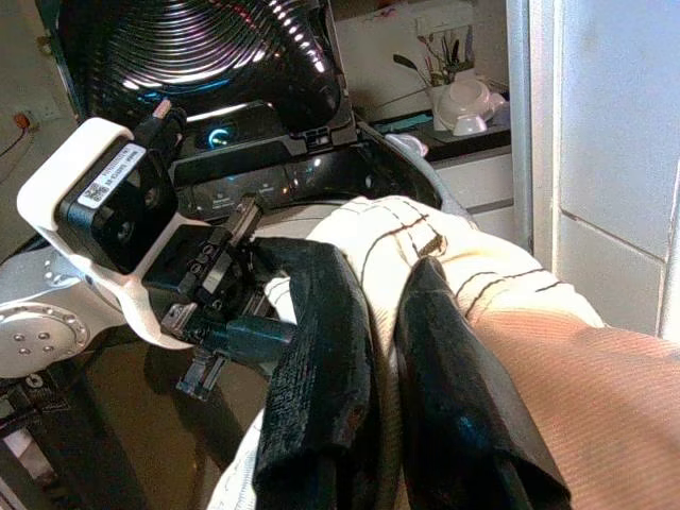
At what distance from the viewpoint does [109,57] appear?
617 mm

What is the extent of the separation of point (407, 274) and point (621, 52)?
0.831ft

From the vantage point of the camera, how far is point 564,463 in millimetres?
68

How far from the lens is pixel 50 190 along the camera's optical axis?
0.149 metres

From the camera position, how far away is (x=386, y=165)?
23.27 inches

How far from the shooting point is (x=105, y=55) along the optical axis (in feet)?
2.022

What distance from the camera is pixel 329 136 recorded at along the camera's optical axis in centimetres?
63.9

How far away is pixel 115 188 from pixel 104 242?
2.0 cm

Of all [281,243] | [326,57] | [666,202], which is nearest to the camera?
[281,243]

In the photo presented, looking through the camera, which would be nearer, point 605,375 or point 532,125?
point 605,375

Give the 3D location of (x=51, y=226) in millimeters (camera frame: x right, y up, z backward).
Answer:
(-100, 8, -149)

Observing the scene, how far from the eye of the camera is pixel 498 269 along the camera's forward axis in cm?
12.0

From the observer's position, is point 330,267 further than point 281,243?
No

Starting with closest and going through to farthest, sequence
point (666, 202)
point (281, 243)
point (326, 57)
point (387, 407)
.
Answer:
point (387, 407) < point (281, 243) < point (666, 202) < point (326, 57)

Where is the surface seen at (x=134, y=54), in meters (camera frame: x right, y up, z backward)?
(-0.296, 0.281, -0.617)

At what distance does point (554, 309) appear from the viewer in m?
0.101

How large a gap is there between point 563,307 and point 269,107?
593mm

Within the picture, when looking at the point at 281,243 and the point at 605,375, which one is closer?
the point at 605,375

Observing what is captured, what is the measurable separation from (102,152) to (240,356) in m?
0.093

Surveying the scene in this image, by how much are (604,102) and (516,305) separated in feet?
0.781

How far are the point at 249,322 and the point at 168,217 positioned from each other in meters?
0.076

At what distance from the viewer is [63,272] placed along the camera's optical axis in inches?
8.83

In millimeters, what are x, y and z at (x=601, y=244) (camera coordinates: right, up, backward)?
(195, 4, -318)
